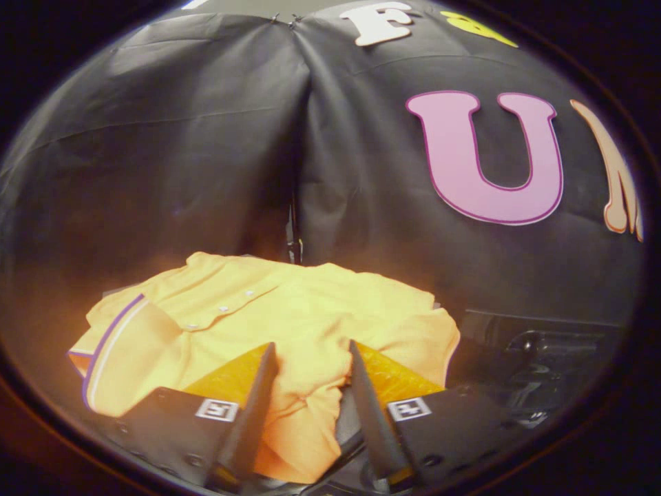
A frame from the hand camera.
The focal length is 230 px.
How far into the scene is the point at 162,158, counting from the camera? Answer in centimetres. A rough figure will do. 32
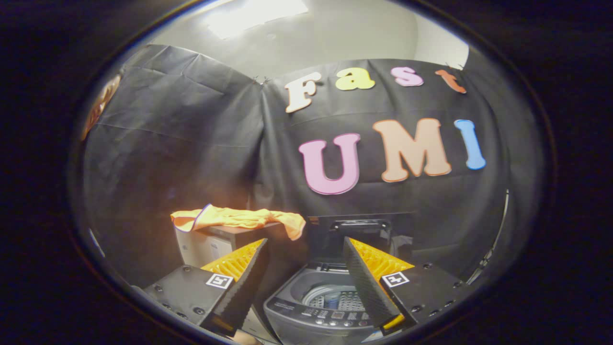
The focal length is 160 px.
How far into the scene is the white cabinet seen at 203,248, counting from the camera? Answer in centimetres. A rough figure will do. 25
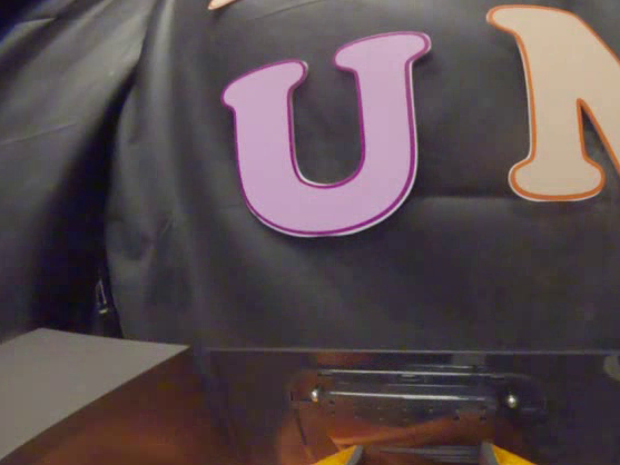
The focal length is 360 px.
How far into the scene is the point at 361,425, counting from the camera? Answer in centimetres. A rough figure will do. 23
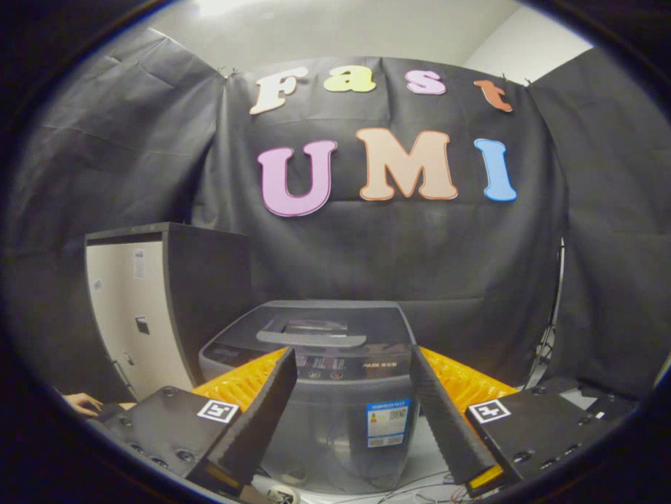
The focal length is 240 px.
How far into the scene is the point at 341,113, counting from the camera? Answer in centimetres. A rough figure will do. 74
